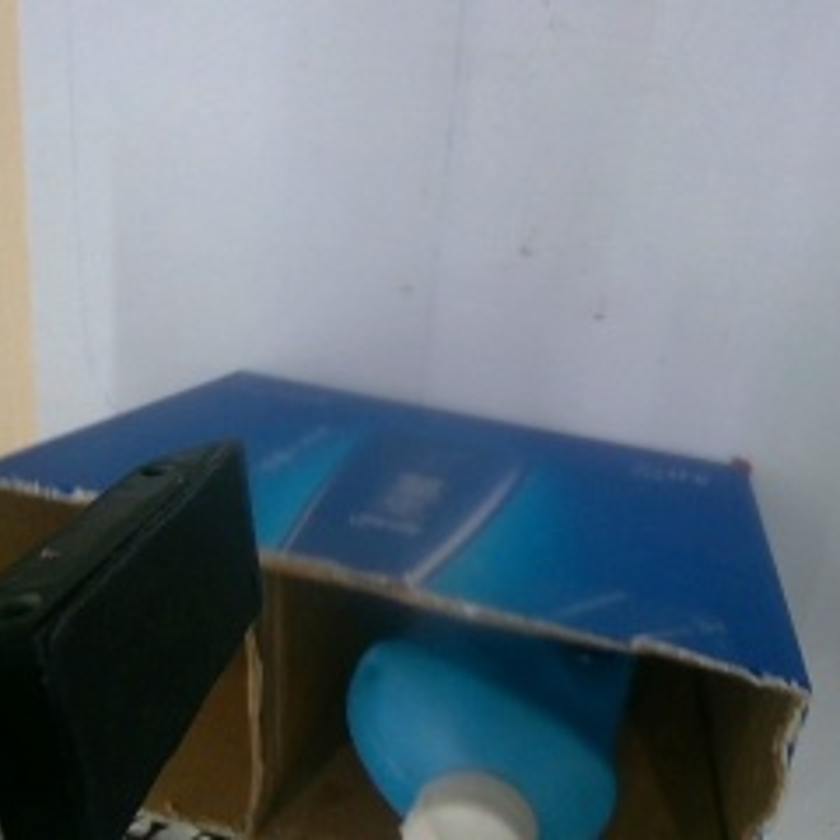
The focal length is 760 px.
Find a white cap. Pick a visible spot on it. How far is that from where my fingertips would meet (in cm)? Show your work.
Where the fingertips would meet: pixel (583, 471), depth ~ 11.4 cm
White cap: pixel (470, 806), depth ~ 22.1 cm
Ahead = object depth - fingertip depth = 22.1 - 11.4 = 10.7 cm
Right of the fingertips ~ -2.4 cm
Down from the fingertips ~ 10.5 cm
Distance = sqrt(ahead**2 + right**2 + down**2) = sqrt(10.7**2 + (-2.4)**2 + 10.5**2) = 15.2 cm
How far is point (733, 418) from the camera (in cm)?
33.1
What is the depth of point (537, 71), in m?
0.306
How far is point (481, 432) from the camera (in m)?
0.330
